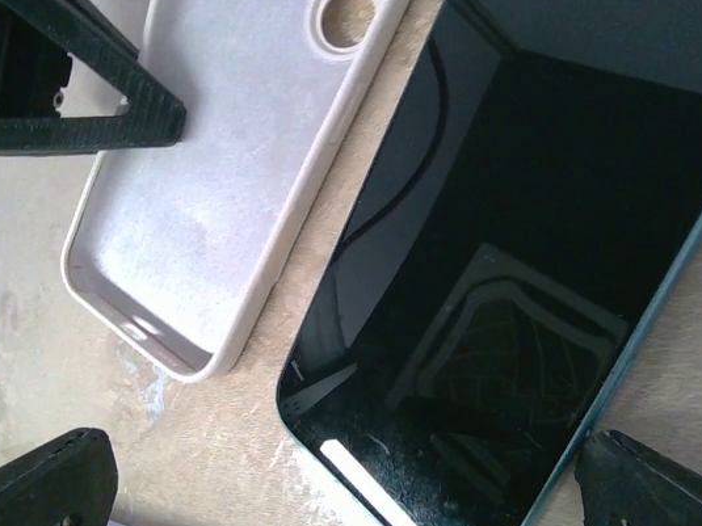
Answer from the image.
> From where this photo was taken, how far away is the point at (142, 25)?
Roughly 9.0 inches.
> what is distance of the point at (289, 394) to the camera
Roughly 5.3 inches.
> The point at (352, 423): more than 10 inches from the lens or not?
No.
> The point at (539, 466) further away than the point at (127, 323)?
No.
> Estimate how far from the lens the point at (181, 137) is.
Roughly 6.8 inches.
